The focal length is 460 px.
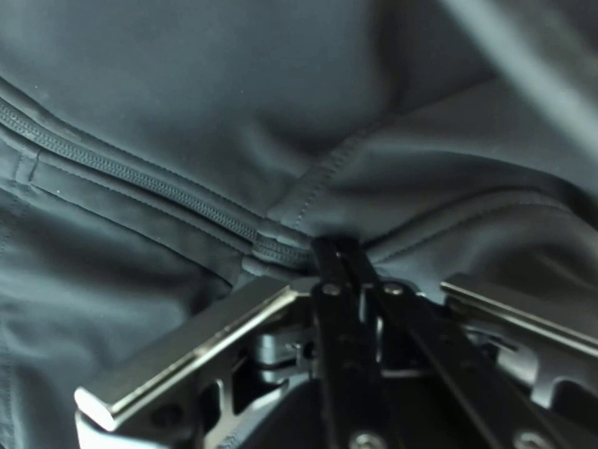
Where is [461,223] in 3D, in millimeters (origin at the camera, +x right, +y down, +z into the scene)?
(60, 0, 174)

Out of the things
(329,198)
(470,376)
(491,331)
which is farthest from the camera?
(329,198)

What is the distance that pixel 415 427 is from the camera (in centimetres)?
8.7

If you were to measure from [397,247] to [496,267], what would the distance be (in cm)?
3.5

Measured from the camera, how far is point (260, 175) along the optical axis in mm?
183

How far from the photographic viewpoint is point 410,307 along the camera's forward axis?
11.8cm

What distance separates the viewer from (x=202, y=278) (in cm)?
19.0

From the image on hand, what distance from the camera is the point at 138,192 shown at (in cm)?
18.4

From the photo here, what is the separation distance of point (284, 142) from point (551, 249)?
0.347ft

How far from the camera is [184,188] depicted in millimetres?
183

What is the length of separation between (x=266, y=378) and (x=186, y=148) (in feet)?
0.33

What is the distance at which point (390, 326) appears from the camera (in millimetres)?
115

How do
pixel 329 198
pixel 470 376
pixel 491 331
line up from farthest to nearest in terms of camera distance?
pixel 329 198
pixel 491 331
pixel 470 376

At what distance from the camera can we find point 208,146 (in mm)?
182

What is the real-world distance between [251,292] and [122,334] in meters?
0.09

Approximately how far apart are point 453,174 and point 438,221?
0.064ft

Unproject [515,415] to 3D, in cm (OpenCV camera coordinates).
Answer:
(3.7, 3.3, 8.2)

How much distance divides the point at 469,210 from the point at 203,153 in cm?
10.4

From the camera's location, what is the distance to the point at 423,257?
0.570 feet

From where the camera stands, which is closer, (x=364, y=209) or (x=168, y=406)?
(x=168, y=406)

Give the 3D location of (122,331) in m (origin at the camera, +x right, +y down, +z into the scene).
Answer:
(-0.077, 0.046, 0.193)

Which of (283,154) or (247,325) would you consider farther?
(283,154)
